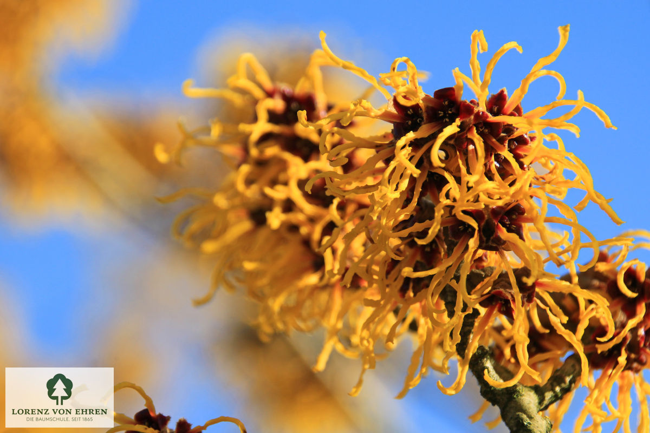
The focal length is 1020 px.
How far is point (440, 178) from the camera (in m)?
0.10
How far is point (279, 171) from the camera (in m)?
0.14
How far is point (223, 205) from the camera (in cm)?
14.5
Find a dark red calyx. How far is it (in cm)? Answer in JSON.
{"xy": [490, 225], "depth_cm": 10.3}
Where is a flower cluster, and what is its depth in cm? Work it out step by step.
Pixel: (273, 202)
Edge pixels: (247, 54), (319, 365)
Apparent size = sqrt((319 - 247)**2 + (365 - 54)**2) = 319 px
Real size ~ 4.5 cm
Distance = focal length * real size / apparent size = 1020 * 4.5 / 319 = 14.4 cm
